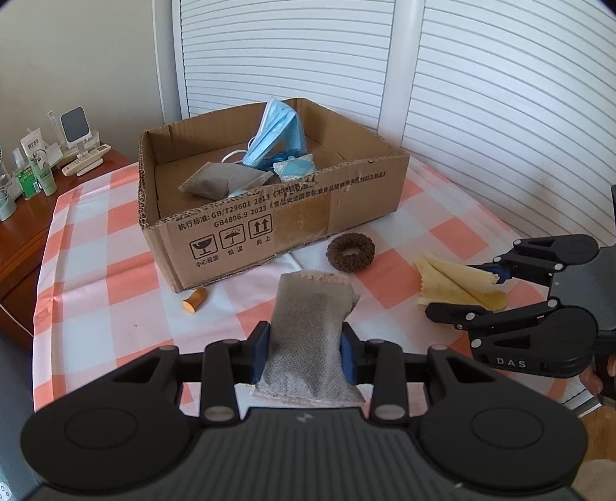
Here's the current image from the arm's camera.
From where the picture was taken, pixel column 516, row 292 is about 24.6 cm away.
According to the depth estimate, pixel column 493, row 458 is 3.8 cm from the camera.
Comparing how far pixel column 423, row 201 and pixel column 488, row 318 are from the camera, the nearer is pixel column 488, row 318.
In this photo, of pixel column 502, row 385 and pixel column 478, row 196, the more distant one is pixel column 478, row 196.
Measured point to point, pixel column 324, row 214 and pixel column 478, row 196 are 36.1 cm apart.
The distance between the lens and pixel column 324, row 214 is 26.2 cm.
